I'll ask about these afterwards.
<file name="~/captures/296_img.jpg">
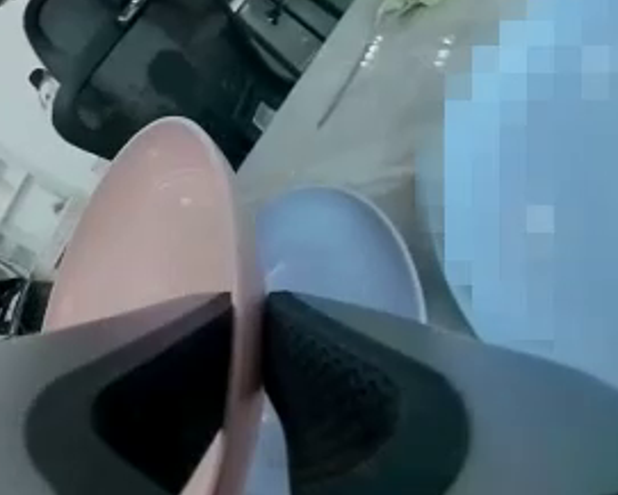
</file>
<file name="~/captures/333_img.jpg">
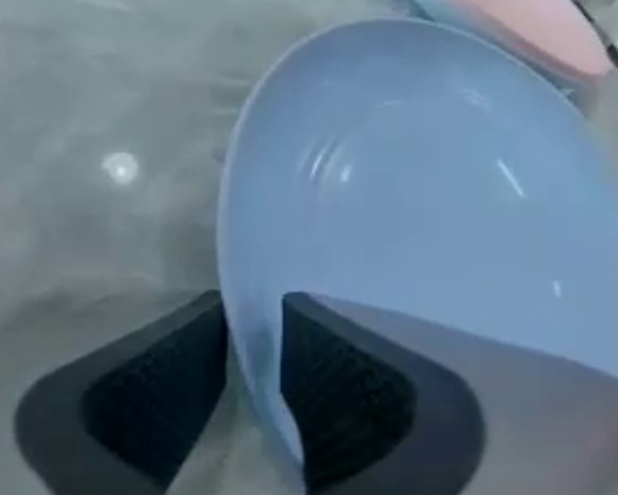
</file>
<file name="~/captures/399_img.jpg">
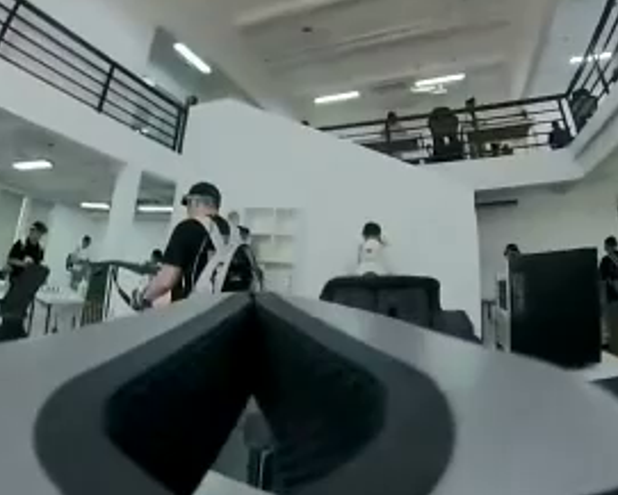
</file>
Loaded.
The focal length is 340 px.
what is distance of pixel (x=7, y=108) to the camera 2400 mm
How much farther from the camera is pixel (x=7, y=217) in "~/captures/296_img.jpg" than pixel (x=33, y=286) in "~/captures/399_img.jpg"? 716 mm
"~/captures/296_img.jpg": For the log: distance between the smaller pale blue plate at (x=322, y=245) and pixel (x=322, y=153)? 115 mm
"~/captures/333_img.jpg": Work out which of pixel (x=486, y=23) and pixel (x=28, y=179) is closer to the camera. pixel (x=28, y=179)
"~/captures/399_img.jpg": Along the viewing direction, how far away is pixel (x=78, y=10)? 2919 mm
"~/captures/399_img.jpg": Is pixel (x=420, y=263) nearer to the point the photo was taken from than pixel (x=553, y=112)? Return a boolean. true
